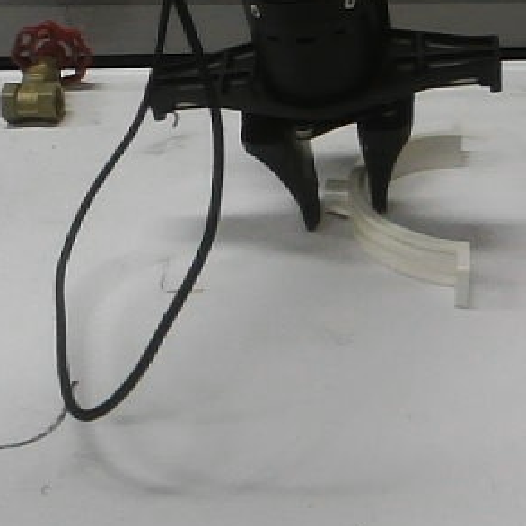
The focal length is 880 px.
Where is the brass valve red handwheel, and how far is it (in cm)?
(54, 54), 59.9 cm
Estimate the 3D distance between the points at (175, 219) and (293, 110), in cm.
11.5
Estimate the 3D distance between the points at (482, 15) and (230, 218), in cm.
28.3
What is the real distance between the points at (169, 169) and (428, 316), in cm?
19.9
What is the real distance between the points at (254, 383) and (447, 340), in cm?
8.2
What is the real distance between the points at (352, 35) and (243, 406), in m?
0.15
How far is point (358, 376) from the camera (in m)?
0.35
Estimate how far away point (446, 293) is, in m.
0.40
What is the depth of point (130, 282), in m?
0.41
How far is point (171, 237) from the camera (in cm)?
44.5
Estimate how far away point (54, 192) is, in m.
0.49
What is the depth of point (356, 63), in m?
0.38
